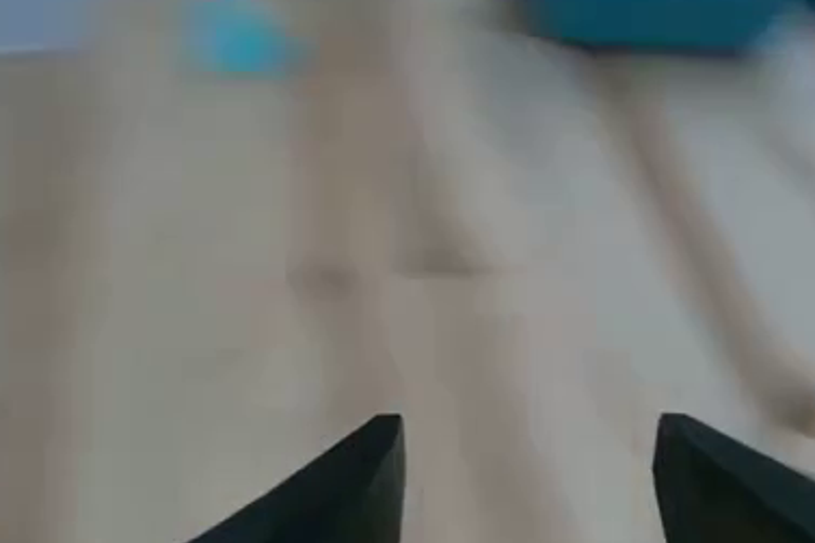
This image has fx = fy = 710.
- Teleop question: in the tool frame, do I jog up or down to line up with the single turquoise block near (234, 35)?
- up
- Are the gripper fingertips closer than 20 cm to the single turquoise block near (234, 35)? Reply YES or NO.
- NO
